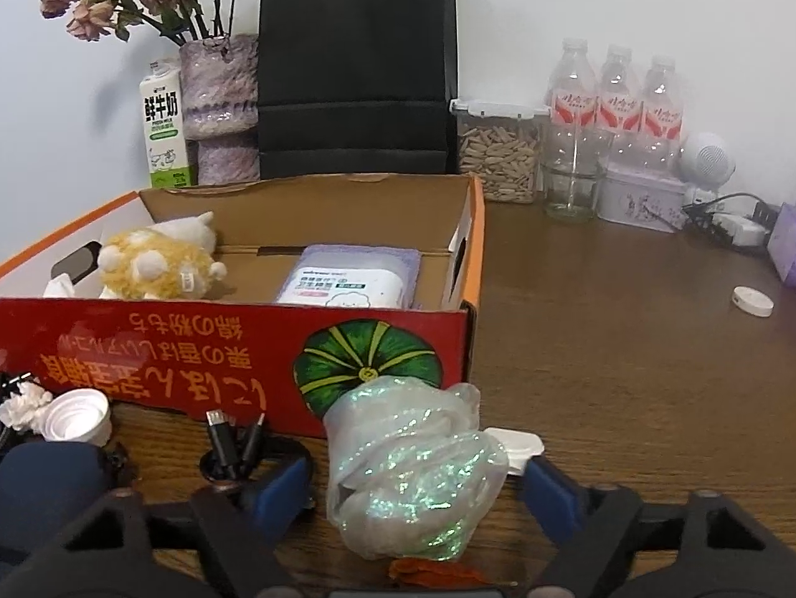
Relative to the camera, is the iridescent plastic bag @ column 414, row 469 closer or farther than the red cardboard box @ column 241, row 354?
=> Closer.
Does the iridescent plastic bag @ column 414, row 469 measure over 4 inches across? (yes/no)
=> No.
Someone wants to drag the iridescent plastic bag @ column 414, row 469 to the red cardboard box @ column 241, row 354. Do they drag it right or left in the picture?
=> Left.
Going by the image alone, is the plush toy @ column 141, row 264 on the right or the left of the iridescent plastic bag @ column 414, row 469?
=> Left.
